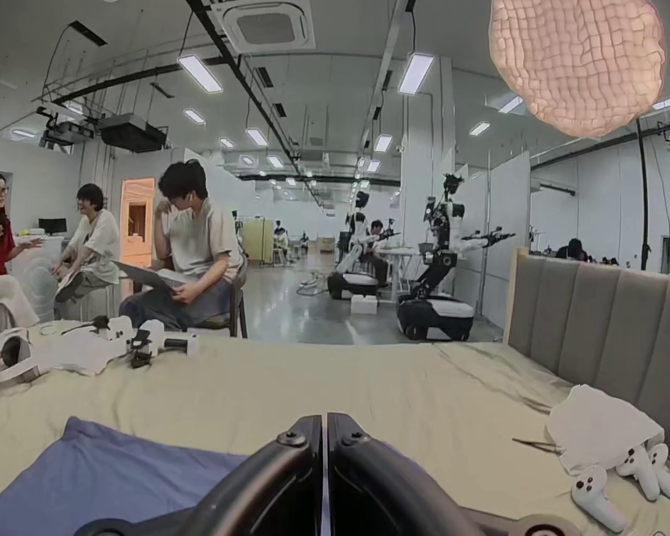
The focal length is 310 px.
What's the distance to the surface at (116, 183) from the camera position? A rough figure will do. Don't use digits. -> six hundred twenty-two centimetres
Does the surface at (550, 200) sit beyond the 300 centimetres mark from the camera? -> yep
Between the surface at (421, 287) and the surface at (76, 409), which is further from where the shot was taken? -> the surface at (421, 287)
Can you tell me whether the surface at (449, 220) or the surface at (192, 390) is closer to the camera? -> the surface at (192, 390)
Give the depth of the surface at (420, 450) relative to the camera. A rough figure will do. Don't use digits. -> forty-eight centimetres
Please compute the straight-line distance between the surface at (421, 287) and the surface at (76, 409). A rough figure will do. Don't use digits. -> two hundred sixty-seven centimetres
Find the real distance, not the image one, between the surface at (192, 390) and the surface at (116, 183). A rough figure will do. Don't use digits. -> seven hundred ninety-four centimetres
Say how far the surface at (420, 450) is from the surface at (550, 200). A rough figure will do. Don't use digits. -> nine hundred centimetres
